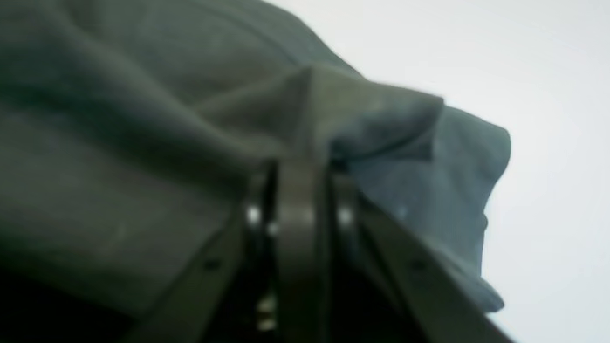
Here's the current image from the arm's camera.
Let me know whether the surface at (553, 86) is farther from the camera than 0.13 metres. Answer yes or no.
Yes.

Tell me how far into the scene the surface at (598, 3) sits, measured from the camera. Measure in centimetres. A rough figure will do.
I'd estimate 26 centimetres.

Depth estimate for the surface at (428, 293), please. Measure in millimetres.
75 millimetres from the camera.

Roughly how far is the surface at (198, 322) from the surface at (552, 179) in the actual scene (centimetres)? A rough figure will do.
Roughly 22 centimetres.

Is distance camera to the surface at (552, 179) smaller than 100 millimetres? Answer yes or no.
No.

